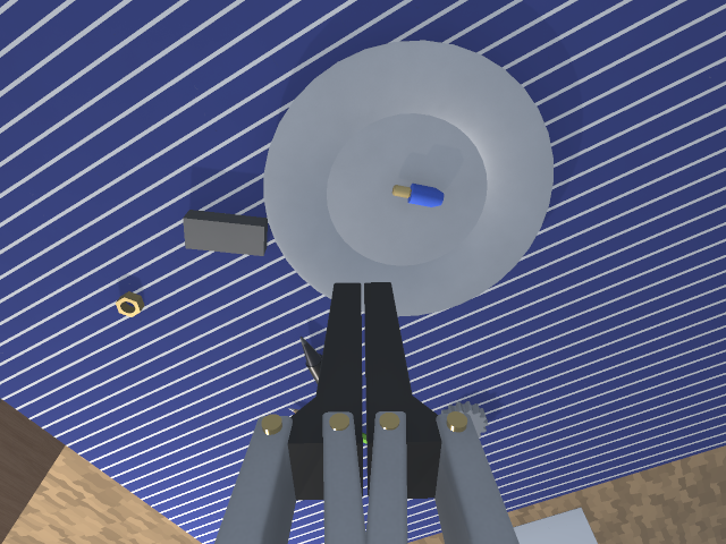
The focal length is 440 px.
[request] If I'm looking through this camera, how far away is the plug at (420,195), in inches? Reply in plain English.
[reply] Seen from the camera, the plug at (420,195) lies at a depth of 13.4 in.
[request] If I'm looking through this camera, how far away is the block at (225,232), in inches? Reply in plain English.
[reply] Seen from the camera, the block at (225,232) lies at a depth of 14.0 in.
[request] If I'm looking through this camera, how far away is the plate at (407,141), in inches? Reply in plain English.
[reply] Seen from the camera, the plate at (407,141) lies at a depth of 13.1 in.
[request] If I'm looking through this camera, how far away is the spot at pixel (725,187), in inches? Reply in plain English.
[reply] Seen from the camera, the spot at pixel (725,187) lies at a depth of 14.3 in.
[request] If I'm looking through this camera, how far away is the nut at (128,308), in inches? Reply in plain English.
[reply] Seen from the camera, the nut at (128,308) lies at a depth of 16.0 in.
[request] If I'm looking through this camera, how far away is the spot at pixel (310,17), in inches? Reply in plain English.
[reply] Seen from the camera, the spot at pixel (310,17) lies at a depth of 11.6 in.
